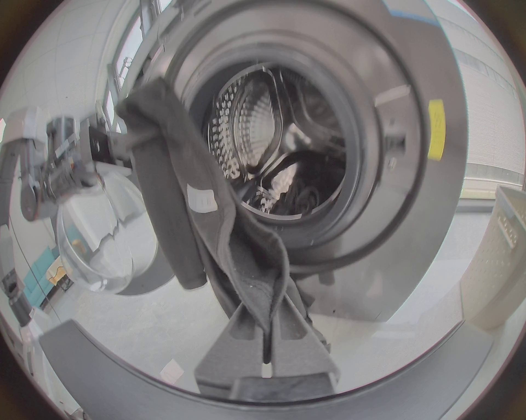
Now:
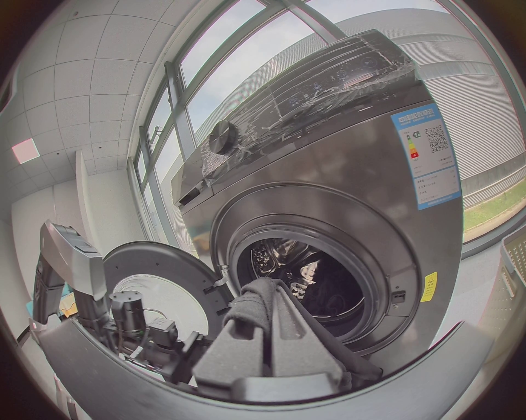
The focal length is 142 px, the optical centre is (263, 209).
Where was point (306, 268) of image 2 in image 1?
[278, 178]
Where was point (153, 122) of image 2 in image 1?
[122, 55]
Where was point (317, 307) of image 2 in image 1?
[286, 209]
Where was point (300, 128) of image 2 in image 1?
out of view
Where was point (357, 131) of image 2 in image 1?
out of view
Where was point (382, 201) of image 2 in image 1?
[348, 7]
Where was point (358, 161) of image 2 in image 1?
out of view
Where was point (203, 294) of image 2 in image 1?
[149, 185]
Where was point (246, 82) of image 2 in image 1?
out of view
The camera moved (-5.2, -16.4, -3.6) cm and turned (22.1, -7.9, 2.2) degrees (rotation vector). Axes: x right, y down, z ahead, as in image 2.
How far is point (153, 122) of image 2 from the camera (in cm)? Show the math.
Same point in image 1: (122, 55)
Lens distortion: too large to triangulate
Depth: about 186.8 cm
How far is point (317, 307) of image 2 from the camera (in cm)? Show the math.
Same point in image 1: (286, 209)
Lens distortion: too large to triangulate
Depth: about 35.7 cm
